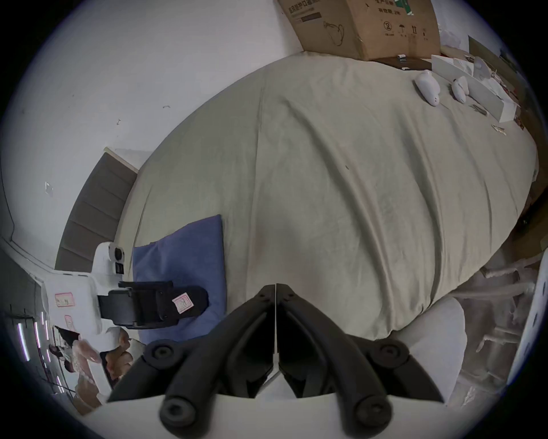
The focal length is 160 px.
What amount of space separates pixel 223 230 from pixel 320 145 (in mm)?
191

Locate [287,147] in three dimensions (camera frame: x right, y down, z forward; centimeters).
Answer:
(2.2, -11.7, 24.6)

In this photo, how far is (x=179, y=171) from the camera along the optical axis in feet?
1.386

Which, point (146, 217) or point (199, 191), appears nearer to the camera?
point (199, 191)

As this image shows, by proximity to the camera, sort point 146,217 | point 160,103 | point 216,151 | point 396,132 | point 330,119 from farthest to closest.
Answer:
point 160,103, point 146,217, point 216,151, point 330,119, point 396,132

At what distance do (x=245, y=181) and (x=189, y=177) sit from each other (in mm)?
205

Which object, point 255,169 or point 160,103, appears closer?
point 255,169

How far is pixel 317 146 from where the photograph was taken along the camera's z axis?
0.218m

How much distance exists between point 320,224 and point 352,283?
0.072 m

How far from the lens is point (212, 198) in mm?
278

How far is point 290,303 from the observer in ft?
0.245

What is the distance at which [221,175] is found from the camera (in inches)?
11.65

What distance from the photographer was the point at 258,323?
6.4 centimetres

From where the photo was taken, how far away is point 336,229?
0.539ft

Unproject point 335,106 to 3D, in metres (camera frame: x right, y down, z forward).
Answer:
(0.117, -0.215, 0.245)

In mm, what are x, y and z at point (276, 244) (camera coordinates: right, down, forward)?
(3, 29, 189)

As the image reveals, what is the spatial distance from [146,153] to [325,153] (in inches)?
53.31

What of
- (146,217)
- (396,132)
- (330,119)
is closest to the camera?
(396,132)

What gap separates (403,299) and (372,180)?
0.134m

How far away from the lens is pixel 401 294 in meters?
0.111

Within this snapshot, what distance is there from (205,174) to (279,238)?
0.792 feet

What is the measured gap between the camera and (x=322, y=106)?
0.258 m

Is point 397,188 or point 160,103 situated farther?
point 160,103
